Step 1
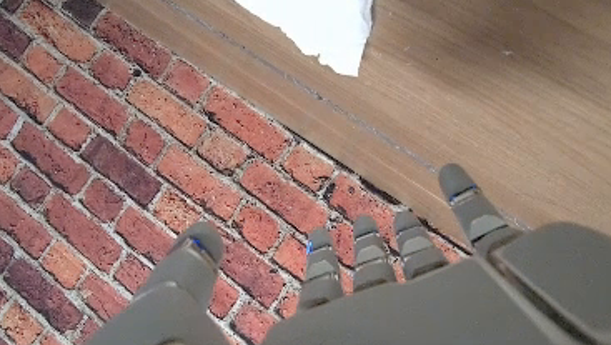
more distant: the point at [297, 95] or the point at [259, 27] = the point at [297, 95]
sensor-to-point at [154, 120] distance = 759 mm
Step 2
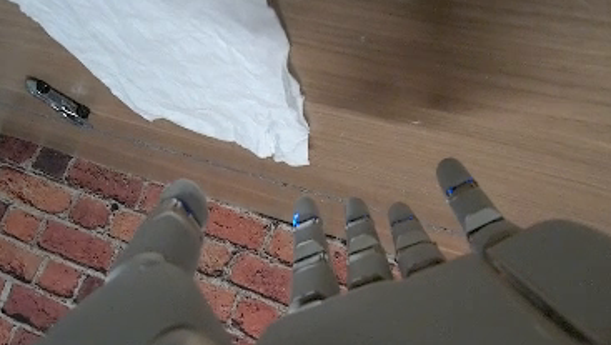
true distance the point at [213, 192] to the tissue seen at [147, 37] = 465 mm
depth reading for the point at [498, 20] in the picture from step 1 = 175 mm
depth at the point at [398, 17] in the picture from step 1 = 219 mm
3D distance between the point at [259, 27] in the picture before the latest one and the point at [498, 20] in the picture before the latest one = 245 mm
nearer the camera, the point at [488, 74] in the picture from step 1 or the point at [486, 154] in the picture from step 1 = the point at [488, 74] in the picture from step 1
